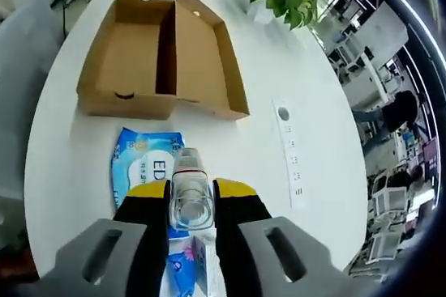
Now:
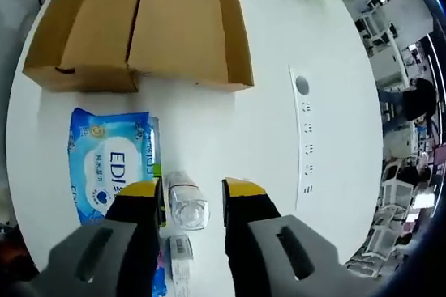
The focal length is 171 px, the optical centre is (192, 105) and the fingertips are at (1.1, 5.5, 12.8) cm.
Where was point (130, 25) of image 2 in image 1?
[157, 65]
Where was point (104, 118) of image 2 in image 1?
[146, 135]
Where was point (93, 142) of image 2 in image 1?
[137, 153]
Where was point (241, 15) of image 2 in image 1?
[236, 63]
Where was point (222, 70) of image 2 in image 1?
[225, 102]
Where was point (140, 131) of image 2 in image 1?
[176, 145]
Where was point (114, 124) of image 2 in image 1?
[154, 140]
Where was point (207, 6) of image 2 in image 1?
[211, 57]
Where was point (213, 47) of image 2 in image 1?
[218, 87]
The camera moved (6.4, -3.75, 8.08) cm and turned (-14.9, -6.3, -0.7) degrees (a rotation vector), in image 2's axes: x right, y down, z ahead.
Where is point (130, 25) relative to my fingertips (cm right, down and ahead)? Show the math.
In image 1: (157, 65)
Lens distortion: too large to triangulate
Estimated depth ≈ 25.8 cm
Right of the camera ≈ -10.5 cm
Down from the camera ≈ -13.8 cm
From the fingertips = (right, down, depth) − fingertips = (-10.5, -13.8, 25.8) − (1.1, 5.5, 12.8) = (-11.6, -19.3, 13.0) cm
Between the fingers? no
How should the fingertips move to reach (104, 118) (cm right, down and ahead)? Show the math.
In image 1: (146, 135)
Lens distortion: too large to triangulate
Estimated depth ≈ 18.1 cm
Right of the camera ≈ -10.3 cm
Down from the camera ≈ 1.5 cm
From the fingertips = (right, down, depth) − fingertips = (-10.3, 1.5, 18.1) − (1.1, 5.5, 12.8) = (-11.4, -4.0, 5.3) cm
Between the fingers? no
